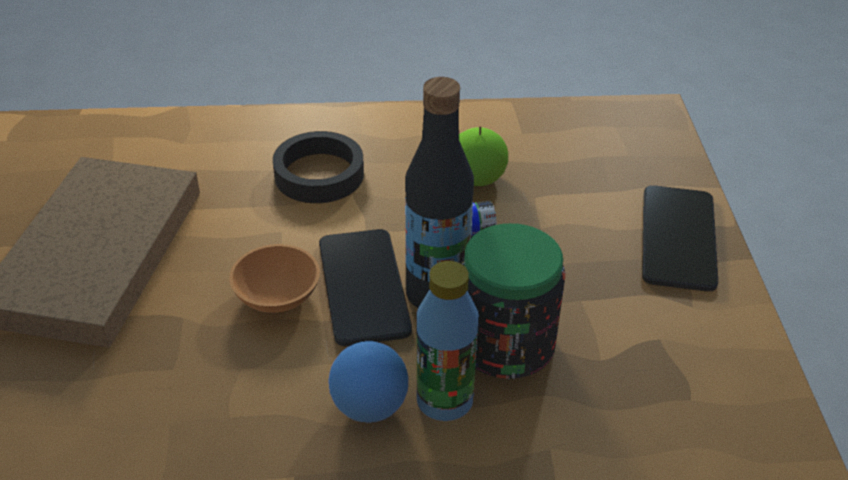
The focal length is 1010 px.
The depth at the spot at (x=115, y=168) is 1058 mm.
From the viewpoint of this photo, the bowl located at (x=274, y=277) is 974 mm away.
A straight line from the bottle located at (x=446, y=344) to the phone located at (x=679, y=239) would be 339 mm long.
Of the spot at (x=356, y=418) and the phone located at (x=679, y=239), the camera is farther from the phone located at (x=679, y=239).
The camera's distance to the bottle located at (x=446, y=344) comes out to 788 mm.
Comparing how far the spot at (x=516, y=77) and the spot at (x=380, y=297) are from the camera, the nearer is the spot at (x=380, y=297).
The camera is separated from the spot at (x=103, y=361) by 897 mm.
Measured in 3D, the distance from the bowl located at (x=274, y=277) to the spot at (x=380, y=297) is 108 mm.
